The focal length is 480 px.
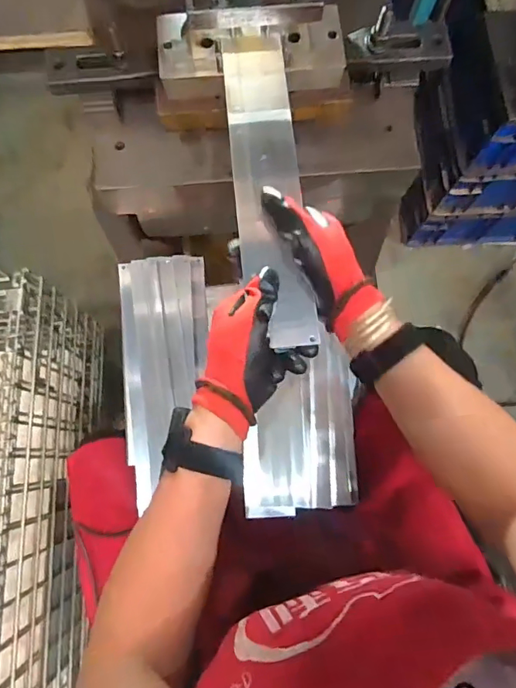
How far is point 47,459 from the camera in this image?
2.548ft

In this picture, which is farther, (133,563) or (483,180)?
(483,180)

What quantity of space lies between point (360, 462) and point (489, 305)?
0.802 metres

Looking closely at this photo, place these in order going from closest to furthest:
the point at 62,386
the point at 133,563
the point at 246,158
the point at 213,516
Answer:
1. the point at 133,563
2. the point at 213,516
3. the point at 246,158
4. the point at 62,386

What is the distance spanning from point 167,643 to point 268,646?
90 mm

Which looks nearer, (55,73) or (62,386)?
(55,73)

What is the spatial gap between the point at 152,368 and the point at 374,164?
0.363 meters

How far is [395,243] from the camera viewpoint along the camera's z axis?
49.09 inches

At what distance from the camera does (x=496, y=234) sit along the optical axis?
1199 mm

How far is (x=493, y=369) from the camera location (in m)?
1.155

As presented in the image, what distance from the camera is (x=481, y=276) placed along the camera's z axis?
1.206 m

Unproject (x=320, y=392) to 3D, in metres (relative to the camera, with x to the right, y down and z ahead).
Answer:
(0.076, 0.059, 0.591)

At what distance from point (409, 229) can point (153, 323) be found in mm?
835

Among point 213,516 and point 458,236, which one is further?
point 458,236

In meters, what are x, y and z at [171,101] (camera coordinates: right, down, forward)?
(-0.089, -0.248, 0.493)

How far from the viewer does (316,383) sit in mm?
594

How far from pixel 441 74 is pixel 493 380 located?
67.8 centimetres

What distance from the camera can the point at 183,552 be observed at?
0.361 meters

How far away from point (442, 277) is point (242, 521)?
33.26 inches

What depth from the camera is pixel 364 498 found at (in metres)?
0.552

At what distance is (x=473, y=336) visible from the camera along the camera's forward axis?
1.177 meters

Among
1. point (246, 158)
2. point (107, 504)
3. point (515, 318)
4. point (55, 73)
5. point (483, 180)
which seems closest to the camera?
point (246, 158)

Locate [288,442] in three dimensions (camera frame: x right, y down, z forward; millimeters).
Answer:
(38, 120, 589)
